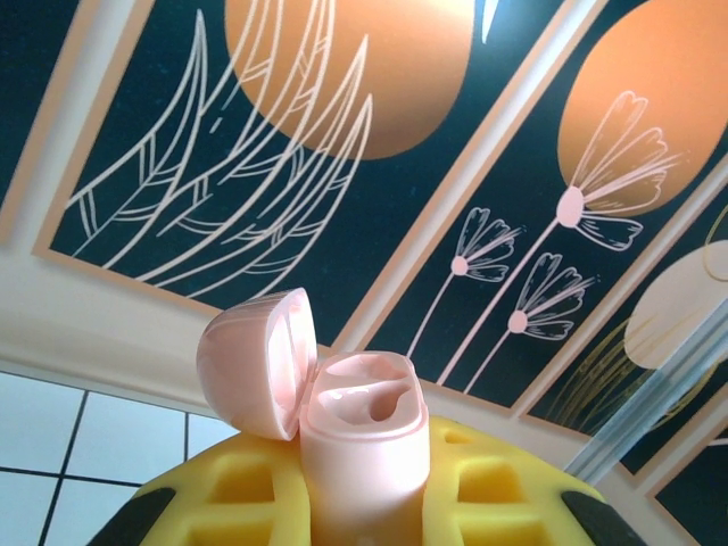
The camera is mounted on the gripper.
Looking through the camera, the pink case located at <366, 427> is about 65 millimetres away.
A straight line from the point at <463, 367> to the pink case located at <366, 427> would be 608 millimetres long.
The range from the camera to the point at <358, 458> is 62 millimetres.
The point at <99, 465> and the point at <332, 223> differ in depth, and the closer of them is the point at <99, 465>.
